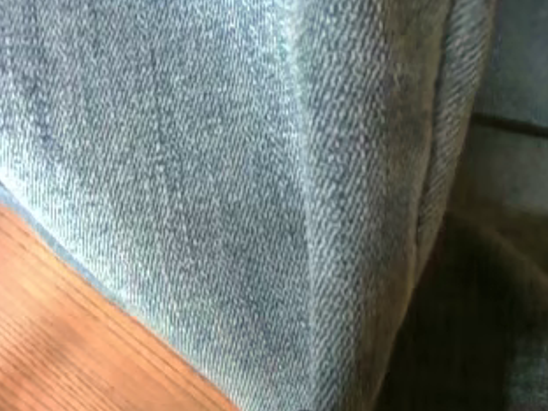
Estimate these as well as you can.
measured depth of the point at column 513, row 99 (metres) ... 0.146
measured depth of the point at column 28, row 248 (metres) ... 0.234
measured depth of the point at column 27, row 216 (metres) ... 0.223
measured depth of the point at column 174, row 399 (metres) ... 0.251
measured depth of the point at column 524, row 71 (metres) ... 0.142
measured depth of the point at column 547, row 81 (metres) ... 0.141
